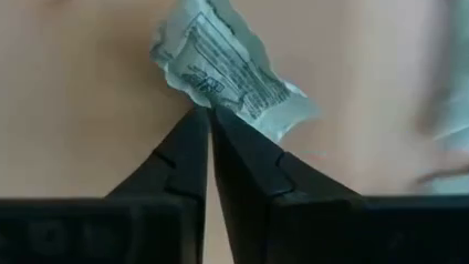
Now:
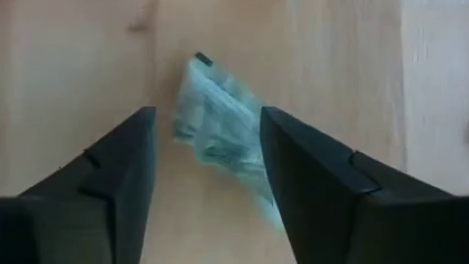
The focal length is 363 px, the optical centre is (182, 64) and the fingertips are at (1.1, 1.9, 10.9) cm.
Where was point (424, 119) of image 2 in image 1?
[371, 103]
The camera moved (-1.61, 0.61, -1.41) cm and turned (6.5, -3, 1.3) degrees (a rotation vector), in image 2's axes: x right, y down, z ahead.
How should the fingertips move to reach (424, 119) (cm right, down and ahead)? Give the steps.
Same point in image 1: (371, 103)
Lens distortion: small
Corrected for the turn = (371, 103) rotated by (-6.5, 3, -1.3) degrees = (401, 142)
Parallax in x = 401 − 424 = -23 px
Pixels from centre = 401 − 182 = 219 px
Depth = (focal length × move right − pixels from centre × move ahead) ÷ parallax = (363 × (-1.61) − 219 × (-1.41)) ÷ (-23) = (-584.43 − (-308.79)) ÷ (-23) = -275.64 ÷ (-23) = 12.0 cm
Right of the camera = (x − centre x) × depth ÷ focal length = (424 − 182) × 12.0 ÷ 363 = 8.0 cm
Down from the camera = (y − centre y) × depth ÷ focal length = (119 − 64) × 12.0 ÷ 363 = 1.8 cm
From the fingertips = (right, down, depth) − fingertips = (8.0, 1.8, 12.0) − (1.1, 1.9, 10.9) = (6.9, -0.1, 1.1) cm
Would closing now pinch that exact spot? no
